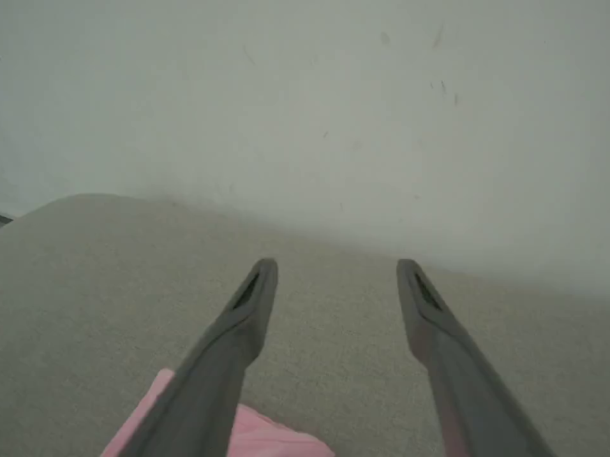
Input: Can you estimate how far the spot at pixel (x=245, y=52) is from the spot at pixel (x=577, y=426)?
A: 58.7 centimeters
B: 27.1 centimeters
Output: A
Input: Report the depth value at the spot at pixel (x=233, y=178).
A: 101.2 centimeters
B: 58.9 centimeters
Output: B
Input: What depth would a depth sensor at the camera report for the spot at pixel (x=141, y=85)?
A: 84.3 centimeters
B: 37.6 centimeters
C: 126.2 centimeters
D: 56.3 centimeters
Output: D
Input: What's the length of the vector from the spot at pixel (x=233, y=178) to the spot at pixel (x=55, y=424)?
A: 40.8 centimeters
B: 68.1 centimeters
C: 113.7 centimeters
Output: A
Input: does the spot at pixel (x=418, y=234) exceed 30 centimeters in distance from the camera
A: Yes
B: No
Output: A
